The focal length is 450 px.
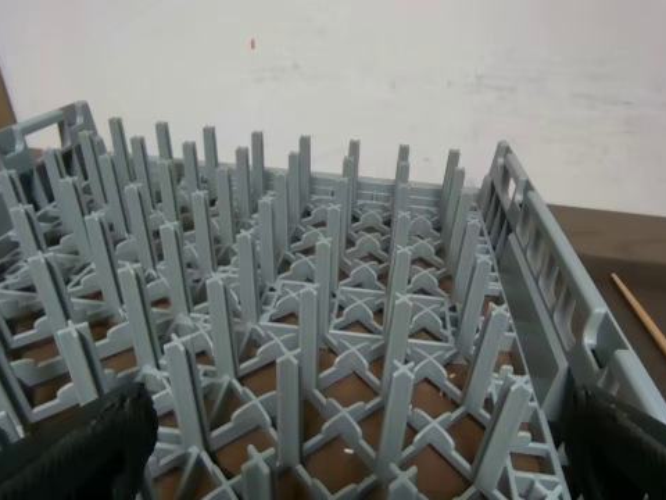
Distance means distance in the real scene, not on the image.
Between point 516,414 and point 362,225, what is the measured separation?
0.302 m

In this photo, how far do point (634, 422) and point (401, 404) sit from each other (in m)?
0.146

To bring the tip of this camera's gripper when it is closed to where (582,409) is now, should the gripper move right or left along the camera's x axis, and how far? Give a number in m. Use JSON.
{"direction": "right", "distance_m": 0.045}

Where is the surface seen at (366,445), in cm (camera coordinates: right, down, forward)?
(2.0, 11.2, 25.8)

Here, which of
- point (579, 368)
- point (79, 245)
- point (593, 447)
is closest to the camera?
point (593, 447)

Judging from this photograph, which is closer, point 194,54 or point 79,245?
point 79,245

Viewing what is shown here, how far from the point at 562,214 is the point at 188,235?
451 millimetres

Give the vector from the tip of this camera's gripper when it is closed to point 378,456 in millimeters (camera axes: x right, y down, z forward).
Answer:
(20, 75, 140)

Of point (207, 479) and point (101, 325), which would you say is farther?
point (101, 325)

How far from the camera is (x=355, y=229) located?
478 mm

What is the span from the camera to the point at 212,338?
277 millimetres

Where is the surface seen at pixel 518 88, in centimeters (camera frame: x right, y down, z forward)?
(22.1, -19.3, 52.6)

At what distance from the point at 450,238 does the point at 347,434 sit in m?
0.231

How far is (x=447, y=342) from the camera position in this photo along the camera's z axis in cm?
33.4

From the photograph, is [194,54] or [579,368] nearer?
[579,368]

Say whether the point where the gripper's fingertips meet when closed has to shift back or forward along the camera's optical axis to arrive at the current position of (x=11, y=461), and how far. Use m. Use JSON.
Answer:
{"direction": "back", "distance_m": 0.031}

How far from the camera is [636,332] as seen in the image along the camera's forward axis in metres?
0.365

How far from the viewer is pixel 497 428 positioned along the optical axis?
21.2 cm

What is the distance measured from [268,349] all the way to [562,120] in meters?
0.452

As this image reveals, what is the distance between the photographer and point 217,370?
29.3 cm

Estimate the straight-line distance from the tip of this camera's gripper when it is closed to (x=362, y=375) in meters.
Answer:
0.218

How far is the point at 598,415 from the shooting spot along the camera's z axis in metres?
0.079

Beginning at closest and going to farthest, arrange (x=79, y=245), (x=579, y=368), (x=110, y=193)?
(x=579, y=368) < (x=79, y=245) < (x=110, y=193)

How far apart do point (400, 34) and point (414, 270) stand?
293mm

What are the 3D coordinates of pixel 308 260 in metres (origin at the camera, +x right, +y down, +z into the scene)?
(-0.021, 0.009, 0.404)

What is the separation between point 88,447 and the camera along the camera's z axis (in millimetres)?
76

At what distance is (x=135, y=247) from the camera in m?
0.407
